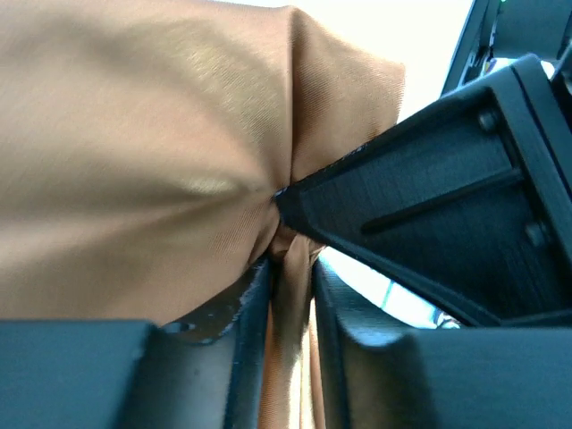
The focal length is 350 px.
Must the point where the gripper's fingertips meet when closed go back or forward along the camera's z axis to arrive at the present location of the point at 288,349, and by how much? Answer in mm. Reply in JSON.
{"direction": "back", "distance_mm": 21}

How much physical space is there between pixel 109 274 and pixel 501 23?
346mm

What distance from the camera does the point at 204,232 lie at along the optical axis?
0.379 feet

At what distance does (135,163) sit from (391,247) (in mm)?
75

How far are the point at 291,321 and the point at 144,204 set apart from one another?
6.7 centimetres

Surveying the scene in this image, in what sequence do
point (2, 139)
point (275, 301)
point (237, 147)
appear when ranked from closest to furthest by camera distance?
point (2, 139) → point (237, 147) → point (275, 301)

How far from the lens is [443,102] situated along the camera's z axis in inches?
3.38

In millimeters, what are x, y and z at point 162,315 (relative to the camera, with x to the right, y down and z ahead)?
(-40, 31, 108)

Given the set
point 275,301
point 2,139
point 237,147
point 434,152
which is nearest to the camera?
point 2,139

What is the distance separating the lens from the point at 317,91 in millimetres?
120

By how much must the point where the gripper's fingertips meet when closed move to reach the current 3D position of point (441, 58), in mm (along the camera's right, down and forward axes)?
(115, -137, 112)

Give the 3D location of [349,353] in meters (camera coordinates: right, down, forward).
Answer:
(0.010, 0.024, 0.062)

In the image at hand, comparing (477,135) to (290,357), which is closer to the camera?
(477,135)

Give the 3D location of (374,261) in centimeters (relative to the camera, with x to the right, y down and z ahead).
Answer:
(2.5, 1.4, 10.6)

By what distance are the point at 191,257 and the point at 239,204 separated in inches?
0.94

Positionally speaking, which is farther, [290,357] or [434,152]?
[290,357]

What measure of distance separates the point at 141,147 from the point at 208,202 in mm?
28

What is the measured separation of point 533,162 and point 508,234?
0.065 ft

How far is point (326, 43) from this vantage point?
0.389ft

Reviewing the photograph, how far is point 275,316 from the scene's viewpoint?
0.444ft

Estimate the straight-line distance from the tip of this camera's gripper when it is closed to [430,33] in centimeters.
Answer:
18.7

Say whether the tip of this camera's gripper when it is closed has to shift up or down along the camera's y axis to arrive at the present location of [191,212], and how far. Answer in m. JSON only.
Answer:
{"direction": "up", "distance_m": 0.020}

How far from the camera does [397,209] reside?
0.101 m

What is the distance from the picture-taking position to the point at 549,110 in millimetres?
73

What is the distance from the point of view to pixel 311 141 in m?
0.123

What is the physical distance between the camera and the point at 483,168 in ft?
0.284
